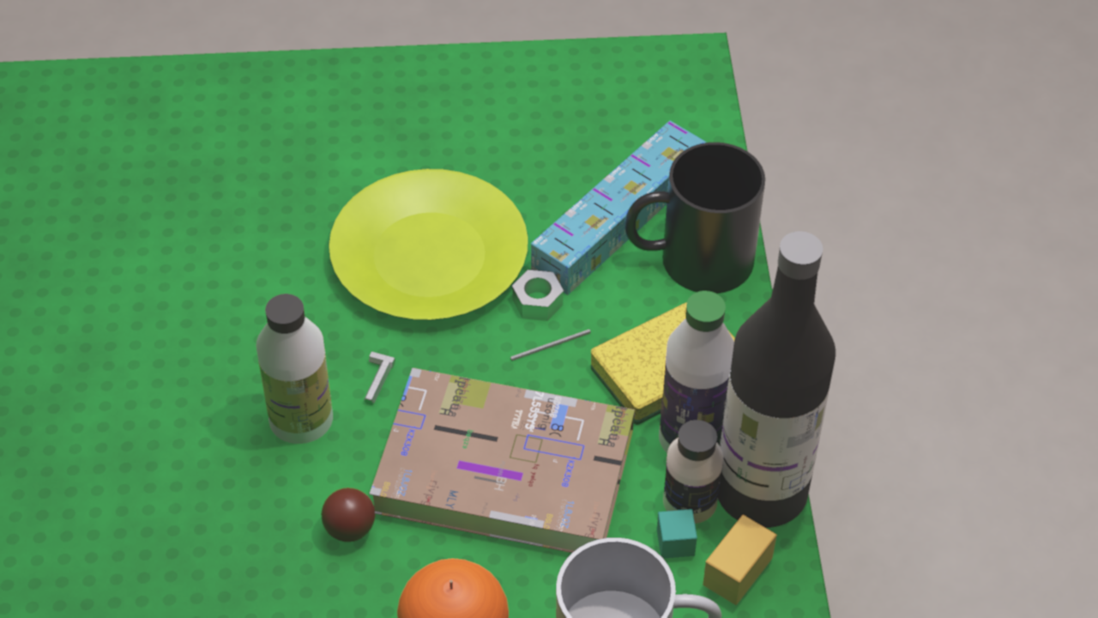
- Distance of the plate at [428, 244] from the lens? Measure in meters. Roughly is fine. Number only.
= 1.8
- At what distance from the camera does the bottle at [693, 471] appear? Measure in meters. Roughly is fine. Number only.
= 1.5
- How far off is the point at [419, 384] from whoever took this picture? Measure in meters. Roughly is fine. Number only.
= 1.6
- what depth is the point at [239, 299] at
Measure in meters. Roughly is fine. Number only.
= 1.7
- Can you tell if the block at [739, 560] is closer to the camera than the point at [1038, 289]?
= Yes.
- Between the point at [296, 431] and the point at [754, 142], which is at greater depth?
= point at [754, 142]
- From where this photo was taken, how far away is the point at [757, 211]? Measure in meters. Roughly is fine. Number only.
= 1.7
- How long would a straight line from the bottle at [693, 471] to the point at [754, 142] be? Measure in meters. Roughly is fine. Number only.
= 1.4
